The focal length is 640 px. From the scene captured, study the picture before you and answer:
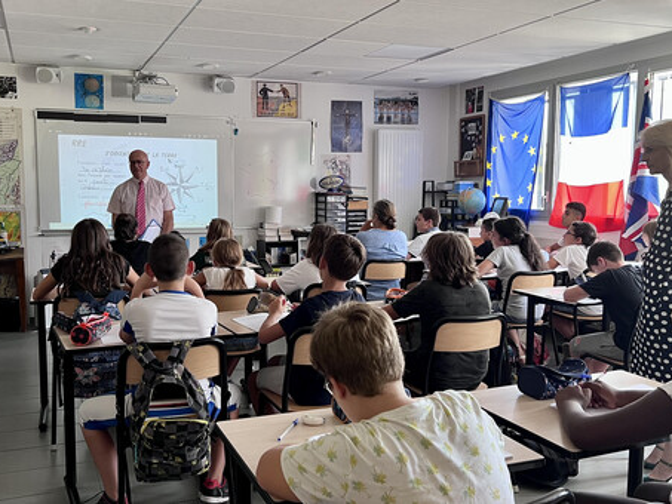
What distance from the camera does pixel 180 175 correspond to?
7.37 metres

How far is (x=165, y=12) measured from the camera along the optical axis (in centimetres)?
459

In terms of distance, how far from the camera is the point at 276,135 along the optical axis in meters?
7.76

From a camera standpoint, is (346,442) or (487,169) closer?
(346,442)

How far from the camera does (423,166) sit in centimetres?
871

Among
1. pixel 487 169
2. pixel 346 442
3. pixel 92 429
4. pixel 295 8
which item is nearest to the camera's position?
pixel 346 442

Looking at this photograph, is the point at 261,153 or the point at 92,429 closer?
the point at 92,429

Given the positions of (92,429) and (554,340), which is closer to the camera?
(92,429)

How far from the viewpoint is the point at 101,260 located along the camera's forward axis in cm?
325

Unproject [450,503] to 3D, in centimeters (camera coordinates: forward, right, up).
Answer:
(119, 21, -46)

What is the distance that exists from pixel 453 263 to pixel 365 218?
5.20m

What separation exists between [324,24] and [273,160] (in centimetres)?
294

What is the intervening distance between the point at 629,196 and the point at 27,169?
6030 millimetres

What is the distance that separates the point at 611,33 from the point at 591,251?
97.6 inches

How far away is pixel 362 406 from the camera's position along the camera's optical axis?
1.32m

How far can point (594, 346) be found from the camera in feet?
12.7

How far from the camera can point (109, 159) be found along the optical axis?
7.01 metres

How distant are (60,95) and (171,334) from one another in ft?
17.1

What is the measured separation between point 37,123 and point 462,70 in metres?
4.65

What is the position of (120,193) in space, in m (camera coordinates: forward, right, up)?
(5.71, -1.94, 0.53)

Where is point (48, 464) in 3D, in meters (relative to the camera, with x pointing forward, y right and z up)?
(3.22, -1.47, -1.09)

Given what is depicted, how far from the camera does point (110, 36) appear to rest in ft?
17.5

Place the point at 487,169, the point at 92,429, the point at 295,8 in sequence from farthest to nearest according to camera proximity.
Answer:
1. the point at 487,169
2. the point at 295,8
3. the point at 92,429
